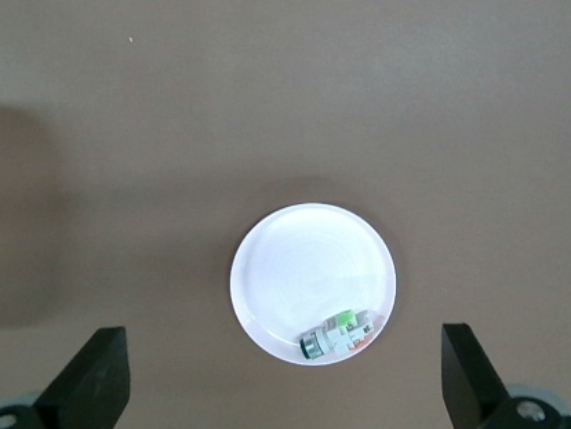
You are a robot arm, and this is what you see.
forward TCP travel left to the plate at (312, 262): 43 centimeters.
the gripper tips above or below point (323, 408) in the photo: Above.
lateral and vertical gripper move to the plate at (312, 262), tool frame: Right by 1 centimeter; down by 13 centimeters.
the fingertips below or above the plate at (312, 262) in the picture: Below.
